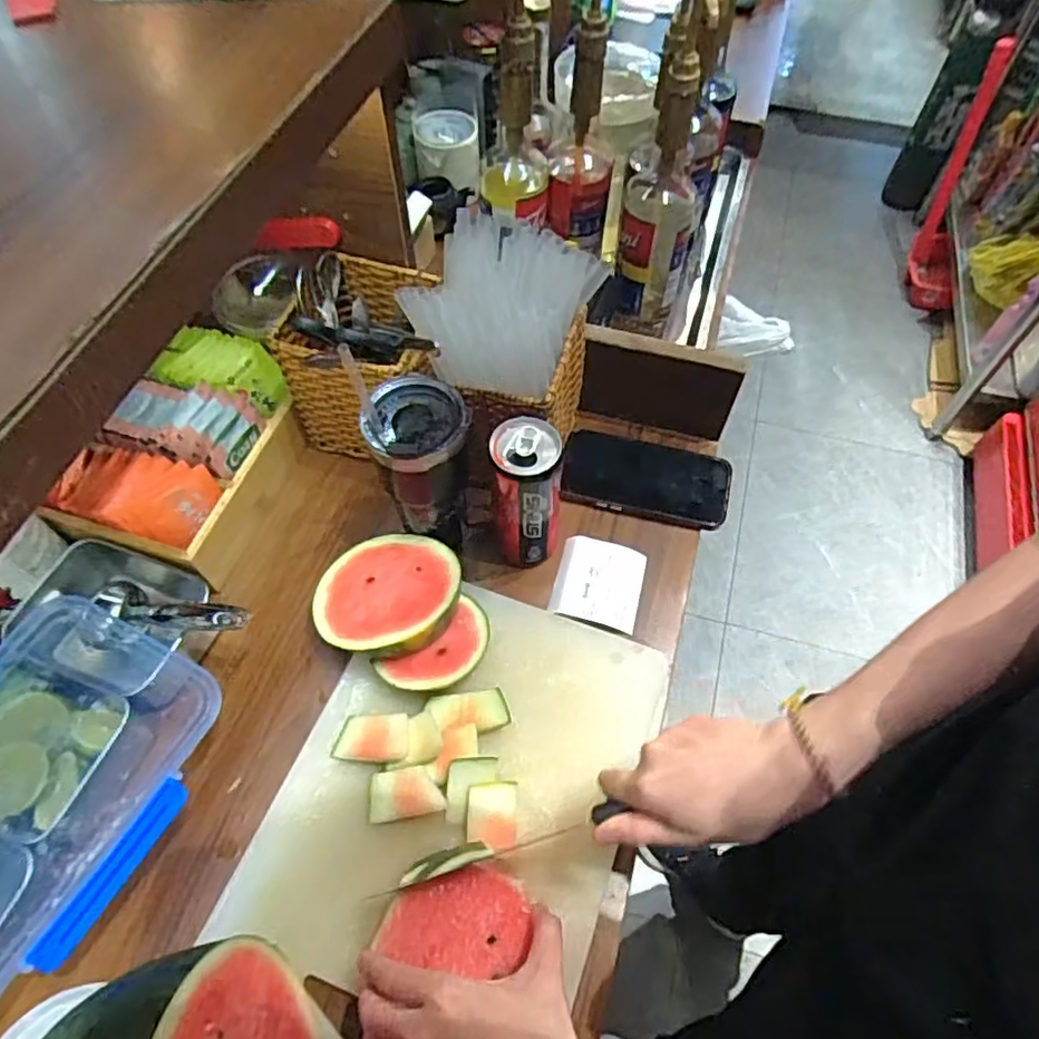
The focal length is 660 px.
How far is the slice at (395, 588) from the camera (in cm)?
55.5
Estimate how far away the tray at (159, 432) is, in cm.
60.8
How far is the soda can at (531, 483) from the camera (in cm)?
55.4
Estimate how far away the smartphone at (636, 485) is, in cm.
65.1
